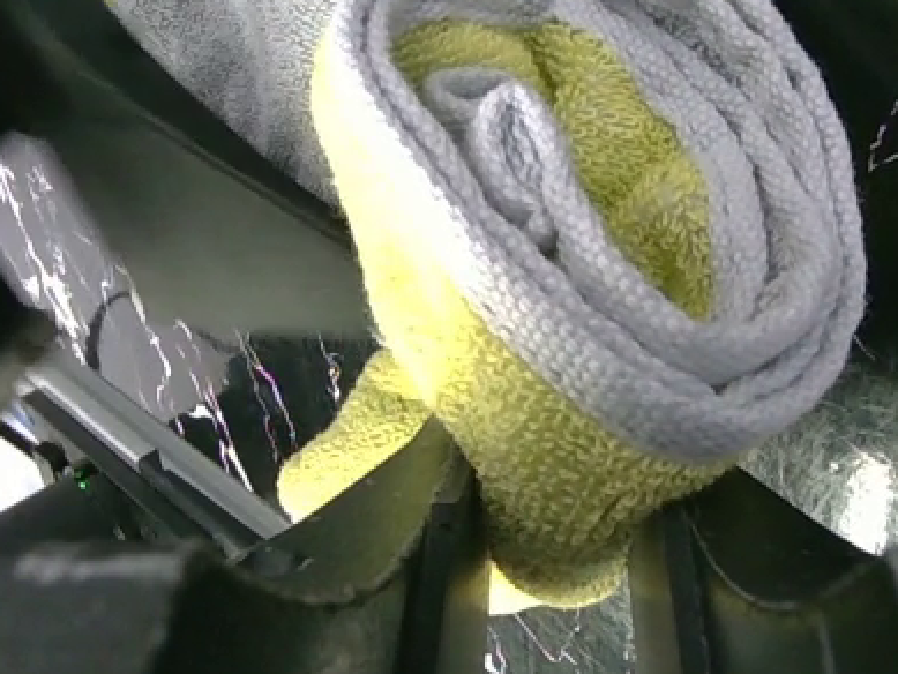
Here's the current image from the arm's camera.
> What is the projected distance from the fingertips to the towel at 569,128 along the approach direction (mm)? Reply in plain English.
The gripper's remaining advance to be level with the towel at 569,128 is 5 mm.
